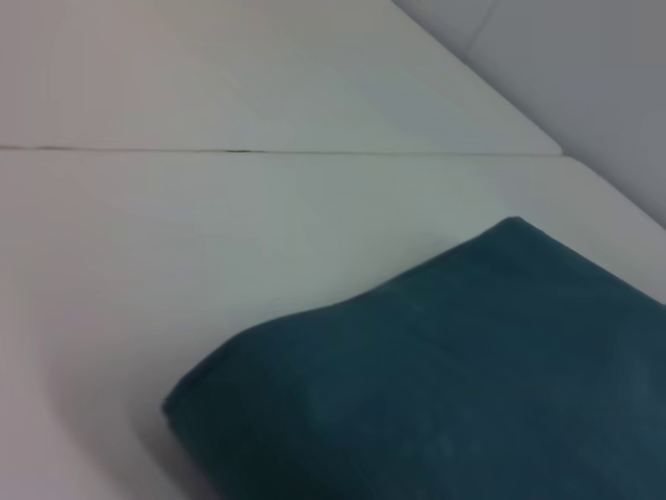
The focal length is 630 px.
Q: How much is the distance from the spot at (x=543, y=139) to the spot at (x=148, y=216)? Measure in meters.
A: ~0.530 m
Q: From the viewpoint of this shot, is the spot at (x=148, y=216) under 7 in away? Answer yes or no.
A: no
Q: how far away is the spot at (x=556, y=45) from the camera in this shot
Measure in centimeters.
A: ~72.0 cm
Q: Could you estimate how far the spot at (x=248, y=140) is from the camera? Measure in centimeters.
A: ~39.4 cm
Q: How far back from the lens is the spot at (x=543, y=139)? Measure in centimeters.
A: ~70.2 cm
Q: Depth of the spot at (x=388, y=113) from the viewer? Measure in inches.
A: ~21.5 in
